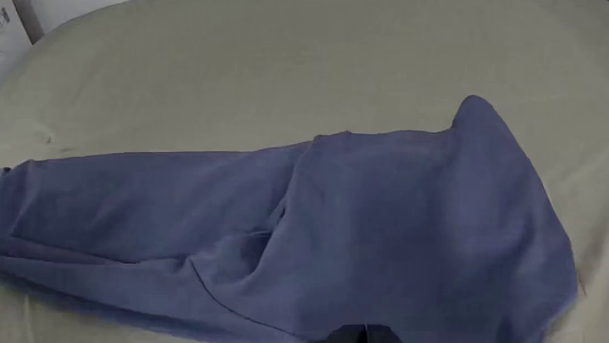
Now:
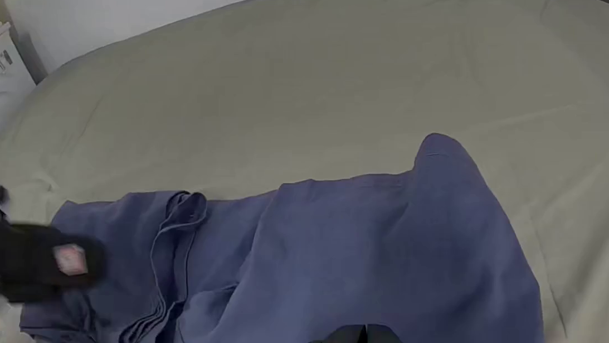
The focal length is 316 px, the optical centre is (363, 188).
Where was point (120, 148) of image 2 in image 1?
[126, 101]
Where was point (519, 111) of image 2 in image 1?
[535, 92]
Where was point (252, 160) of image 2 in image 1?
[274, 115]
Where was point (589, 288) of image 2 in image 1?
[603, 255]
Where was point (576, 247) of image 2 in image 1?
[590, 218]
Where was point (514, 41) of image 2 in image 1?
[527, 29]
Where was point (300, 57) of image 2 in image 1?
[318, 24]
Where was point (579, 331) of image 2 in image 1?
[595, 293]
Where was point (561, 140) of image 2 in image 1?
[573, 122]
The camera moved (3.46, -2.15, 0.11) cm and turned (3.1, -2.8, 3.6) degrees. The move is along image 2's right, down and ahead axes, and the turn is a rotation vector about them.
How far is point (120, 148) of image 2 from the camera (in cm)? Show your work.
In image 1: (126, 101)
Lens distortion: too large to triangulate
Depth ≈ 34.9 cm
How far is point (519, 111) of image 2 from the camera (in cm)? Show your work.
In image 1: (535, 92)
Lens distortion: too large to triangulate
Depth ≈ 30.7 cm
